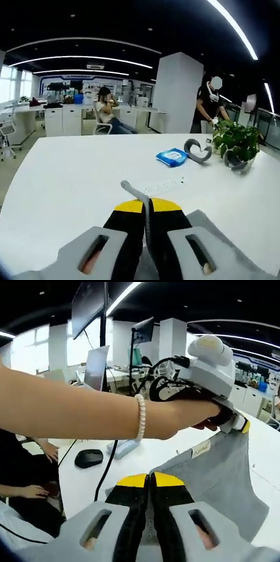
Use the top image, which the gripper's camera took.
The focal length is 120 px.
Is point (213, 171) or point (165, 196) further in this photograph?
point (213, 171)

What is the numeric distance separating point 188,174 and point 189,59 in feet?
11.75

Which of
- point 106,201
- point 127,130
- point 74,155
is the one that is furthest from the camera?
point 127,130

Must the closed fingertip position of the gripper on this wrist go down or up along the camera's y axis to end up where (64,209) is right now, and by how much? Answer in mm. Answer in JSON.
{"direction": "down", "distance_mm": 141}

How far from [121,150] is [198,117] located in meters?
1.31

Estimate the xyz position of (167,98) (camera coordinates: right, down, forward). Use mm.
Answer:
(761, -1178, 3286)

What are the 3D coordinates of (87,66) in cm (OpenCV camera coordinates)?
(-254.5, -344.8, 470.6)

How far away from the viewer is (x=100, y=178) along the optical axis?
43.1cm

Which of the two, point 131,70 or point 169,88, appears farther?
point 131,70

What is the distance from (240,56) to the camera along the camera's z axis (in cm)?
176.4

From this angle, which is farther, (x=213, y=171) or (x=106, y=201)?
(x=213, y=171)

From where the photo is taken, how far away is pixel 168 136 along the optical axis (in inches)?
41.70

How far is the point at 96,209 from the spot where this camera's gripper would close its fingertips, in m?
0.26

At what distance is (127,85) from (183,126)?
378.4 cm

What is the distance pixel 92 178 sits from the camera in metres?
0.42

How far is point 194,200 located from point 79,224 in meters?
0.37

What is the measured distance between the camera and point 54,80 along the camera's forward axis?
4.22 meters

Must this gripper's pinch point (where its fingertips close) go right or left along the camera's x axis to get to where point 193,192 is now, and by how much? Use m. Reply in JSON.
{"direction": "right", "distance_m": 0.189}

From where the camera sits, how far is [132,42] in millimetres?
2908

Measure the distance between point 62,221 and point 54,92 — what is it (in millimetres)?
5752

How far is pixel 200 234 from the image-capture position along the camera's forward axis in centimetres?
4.8

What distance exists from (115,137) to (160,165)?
40.6 centimetres

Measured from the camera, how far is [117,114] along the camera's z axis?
2.54 metres

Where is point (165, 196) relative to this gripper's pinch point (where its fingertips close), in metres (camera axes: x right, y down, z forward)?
(0.076, 0.139, 0.260)

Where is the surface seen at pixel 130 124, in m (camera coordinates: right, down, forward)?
(-0.204, -0.343, 2.741)

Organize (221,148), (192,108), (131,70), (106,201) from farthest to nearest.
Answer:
(131,70) > (192,108) > (221,148) > (106,201)

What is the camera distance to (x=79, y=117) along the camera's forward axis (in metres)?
2.22
